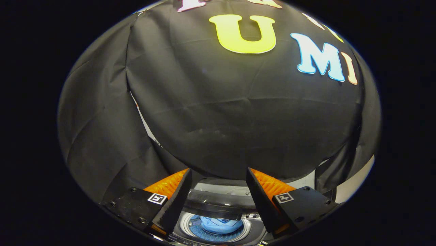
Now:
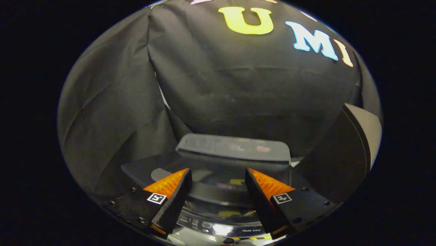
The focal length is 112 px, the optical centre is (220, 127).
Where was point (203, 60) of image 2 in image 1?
[191, 91]
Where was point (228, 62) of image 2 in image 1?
[218, 93]
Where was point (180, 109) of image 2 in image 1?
[169, 144]
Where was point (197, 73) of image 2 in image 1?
[184, 106]
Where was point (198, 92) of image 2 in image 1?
[186, 127]
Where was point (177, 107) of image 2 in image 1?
[166, 141]
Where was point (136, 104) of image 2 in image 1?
[124, 137]
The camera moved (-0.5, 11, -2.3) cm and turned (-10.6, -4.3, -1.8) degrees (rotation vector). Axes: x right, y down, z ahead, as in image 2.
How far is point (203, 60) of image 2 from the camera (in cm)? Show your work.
Same point in image 1: (191, 91)
Lens distortion: too large to triangulate
Estimated depth ~ 47.8 cm
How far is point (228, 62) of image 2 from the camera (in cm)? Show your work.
Same point in image 1: (218, 93)
Lens distortion: too large to triangulate
Estimated depth ~ 47.7 cm
